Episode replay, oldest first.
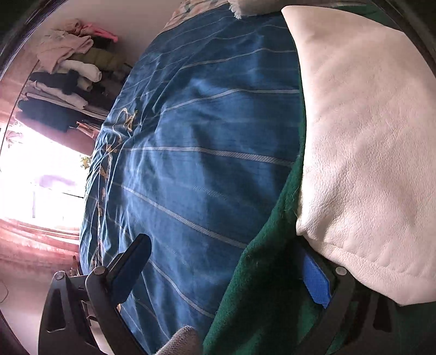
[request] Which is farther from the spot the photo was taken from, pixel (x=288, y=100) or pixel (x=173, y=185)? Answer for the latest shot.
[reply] Pixel (x=173, y=185).
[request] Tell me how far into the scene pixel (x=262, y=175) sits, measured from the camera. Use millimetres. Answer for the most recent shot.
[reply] 111 mm.
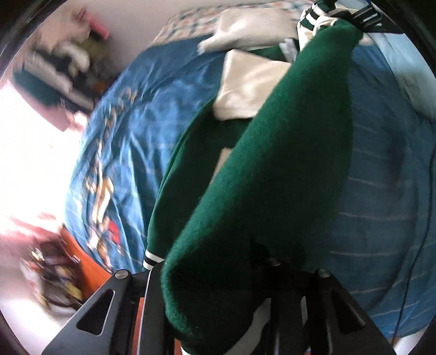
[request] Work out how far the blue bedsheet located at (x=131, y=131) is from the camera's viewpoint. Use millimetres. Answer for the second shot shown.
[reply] 431 mm.
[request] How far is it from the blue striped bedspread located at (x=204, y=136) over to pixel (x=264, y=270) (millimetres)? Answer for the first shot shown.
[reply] 123 mm.
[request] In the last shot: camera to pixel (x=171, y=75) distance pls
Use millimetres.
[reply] 453 mm.
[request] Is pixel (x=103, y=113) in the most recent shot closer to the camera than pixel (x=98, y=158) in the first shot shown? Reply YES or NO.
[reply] NO.
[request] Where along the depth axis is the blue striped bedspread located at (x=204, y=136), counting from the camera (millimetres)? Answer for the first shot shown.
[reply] 153 mm.
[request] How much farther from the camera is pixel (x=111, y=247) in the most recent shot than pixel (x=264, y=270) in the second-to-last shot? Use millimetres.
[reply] 247 mm.
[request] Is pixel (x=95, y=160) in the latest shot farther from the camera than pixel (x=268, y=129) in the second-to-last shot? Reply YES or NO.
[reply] YES.
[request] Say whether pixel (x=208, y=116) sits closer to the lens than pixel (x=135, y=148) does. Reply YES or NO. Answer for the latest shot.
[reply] YES.
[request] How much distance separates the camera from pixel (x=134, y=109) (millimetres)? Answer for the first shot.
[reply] 279 mm.
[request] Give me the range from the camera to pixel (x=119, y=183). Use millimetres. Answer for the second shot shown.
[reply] 381 mm.
